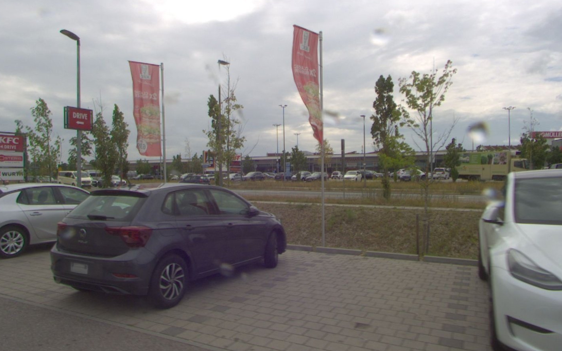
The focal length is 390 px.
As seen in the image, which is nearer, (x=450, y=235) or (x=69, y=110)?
(x=69, y=110)

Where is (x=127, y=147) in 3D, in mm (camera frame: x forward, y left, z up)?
(32134, 12835, 2294)

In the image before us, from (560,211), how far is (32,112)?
2340cm

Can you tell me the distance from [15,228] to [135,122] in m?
9.37

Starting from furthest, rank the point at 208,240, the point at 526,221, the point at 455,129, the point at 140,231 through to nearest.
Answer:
the point at 455,129 → the point at 208,240 → the point at 140,231 → the point at 526,221

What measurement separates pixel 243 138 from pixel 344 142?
8.40 meters

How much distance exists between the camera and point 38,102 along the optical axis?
2139 centimetres

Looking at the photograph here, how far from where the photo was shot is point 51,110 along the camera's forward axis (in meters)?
21.5

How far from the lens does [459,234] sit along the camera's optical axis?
44.1 feet

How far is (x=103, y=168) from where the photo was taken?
60.0ft

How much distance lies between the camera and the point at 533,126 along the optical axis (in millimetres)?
35364

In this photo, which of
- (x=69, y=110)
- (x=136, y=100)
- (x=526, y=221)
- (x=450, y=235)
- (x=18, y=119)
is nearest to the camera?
(x=526, y=221)

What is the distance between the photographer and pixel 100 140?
17.4 m

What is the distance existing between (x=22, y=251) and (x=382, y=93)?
1719cm

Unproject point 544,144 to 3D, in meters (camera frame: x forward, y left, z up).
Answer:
(40.25, -26.38, 2.99)

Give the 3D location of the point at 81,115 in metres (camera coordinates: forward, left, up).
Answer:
(12.24, 6.36, 1.83)

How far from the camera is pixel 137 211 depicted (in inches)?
174

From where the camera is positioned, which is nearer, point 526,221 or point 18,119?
point 526,221

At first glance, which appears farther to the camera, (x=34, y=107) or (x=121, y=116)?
(x=121, y=116)

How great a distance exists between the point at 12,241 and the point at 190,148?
51.5 metres

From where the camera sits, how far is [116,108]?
104ft

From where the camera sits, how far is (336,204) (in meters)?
20.0

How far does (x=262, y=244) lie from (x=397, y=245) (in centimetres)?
859
